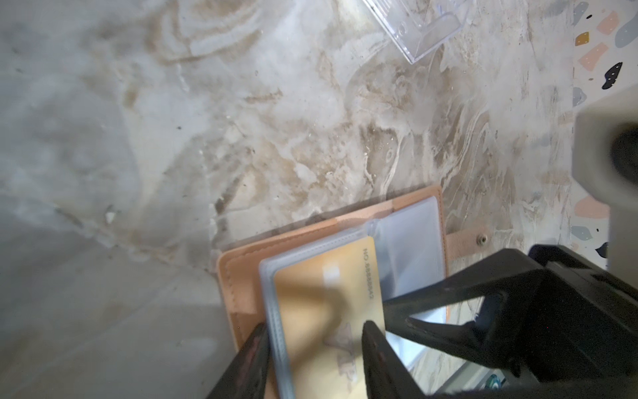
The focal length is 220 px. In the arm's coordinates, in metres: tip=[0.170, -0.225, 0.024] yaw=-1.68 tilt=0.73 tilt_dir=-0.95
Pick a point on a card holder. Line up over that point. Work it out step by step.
Card holder: pixel (238, 276)
Going straight down, the gripper lands at: (309, 336)
Gap right in the picture ≈ -0.026 m
Gap up in the picture ≈ 0.025 m
Picture right, in the arm's axes = (cos(yaw), sin(yaw)) = (cos(-1.68), sin(-1.68)) = (-0.109, -0.994)
Picture up, in the arm's axes = (-sin(yaw), cos(yaw)) = (0.994, -0.109)
Move = gap right × picture right + gap up × picture up = -0.026 × (-0.109, -0.994) + 0.025 × (0.994, -0.109) = (0.028, 0.023) m
New position = tip + move = (0.170, -0.225) + (0.028, 0.023) = (0.198, -0.202) m
Distance to move = √(0.028² + 0.023²) = 0.036 m
Lined up already (within 0.02 m)? 0.036 ≥ 0.02, so no
